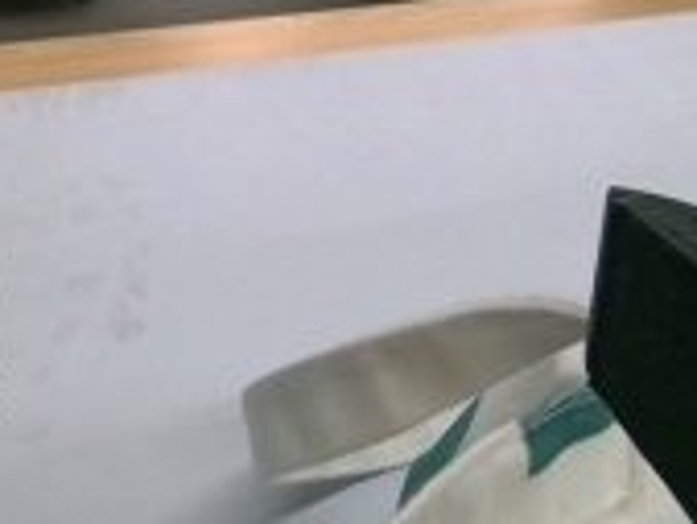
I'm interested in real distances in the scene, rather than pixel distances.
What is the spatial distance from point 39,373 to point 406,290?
0.143 meters

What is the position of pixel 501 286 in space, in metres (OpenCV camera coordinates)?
(0.058, 0.009, 0.368)

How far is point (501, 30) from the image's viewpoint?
576mm

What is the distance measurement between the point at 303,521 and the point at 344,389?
65 millimetres

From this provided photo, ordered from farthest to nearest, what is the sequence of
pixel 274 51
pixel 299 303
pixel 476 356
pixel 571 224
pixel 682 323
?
pixel 274 51, pixel 571 224, pixel 299 303, pixel 476 356, pixel 682 323

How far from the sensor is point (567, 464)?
0.150 metres

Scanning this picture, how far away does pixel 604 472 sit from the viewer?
0.529 ft

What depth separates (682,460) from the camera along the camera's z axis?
0.320 feet

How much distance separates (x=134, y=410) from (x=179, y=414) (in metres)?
0.015

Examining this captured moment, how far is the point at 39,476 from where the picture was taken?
0.266 metres

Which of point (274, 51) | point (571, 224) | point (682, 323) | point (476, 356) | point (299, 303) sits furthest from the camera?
point (274, 51)

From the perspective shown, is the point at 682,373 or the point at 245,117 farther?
the point at 245,117

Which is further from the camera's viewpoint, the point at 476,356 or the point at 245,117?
the point at 245,117

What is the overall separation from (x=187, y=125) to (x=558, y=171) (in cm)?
17.6

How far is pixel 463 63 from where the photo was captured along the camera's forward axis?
0.514 m

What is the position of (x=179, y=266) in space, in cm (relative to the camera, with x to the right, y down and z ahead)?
(-6.7, 0.2, 34.9)

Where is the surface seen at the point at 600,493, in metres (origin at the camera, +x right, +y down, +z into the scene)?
(0.041, 0.039, 0.164)

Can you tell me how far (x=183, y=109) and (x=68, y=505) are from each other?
0.233 metres

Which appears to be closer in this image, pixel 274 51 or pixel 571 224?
pixel 571 224

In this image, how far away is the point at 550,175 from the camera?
0.436 metres

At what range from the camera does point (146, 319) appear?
323mm

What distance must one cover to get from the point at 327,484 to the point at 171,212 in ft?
0.474

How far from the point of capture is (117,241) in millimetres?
354
